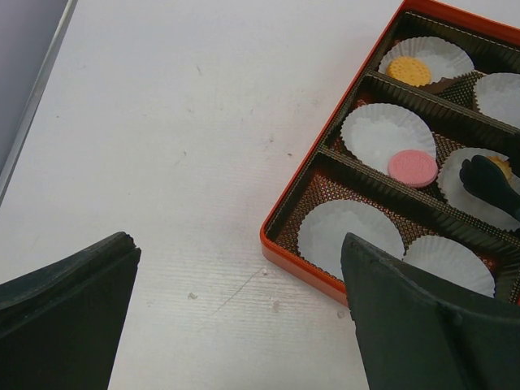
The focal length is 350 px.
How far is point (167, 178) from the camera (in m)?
0.379
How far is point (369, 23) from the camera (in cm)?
44.3
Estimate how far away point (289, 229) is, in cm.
33.9
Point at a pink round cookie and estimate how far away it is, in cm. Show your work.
Position in the image: (413, 168)
Edges: (392, 157), (435, 178)
Size in pixels = √((435 − 392)² + (178 − 157)²) = 48 px
True size ≈ 4.5 cm
Distance from the camera = focal length × true size ÷ size in pixels = 350 × 4.5 ÷ 48 = 32.8 cm
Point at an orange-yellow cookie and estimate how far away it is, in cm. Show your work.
Position in the image: (408, 69)
Edges: (390, 62), (431, 78)
Size in pixels = √((431 − 390)² + (78 − 62)²) = 44 px
True size ≈ 4.7 cm
Distance from the camera = focal length × true size ÷ size in pixels = 350 × 4.7 ÷ 44 = 37.4 cm
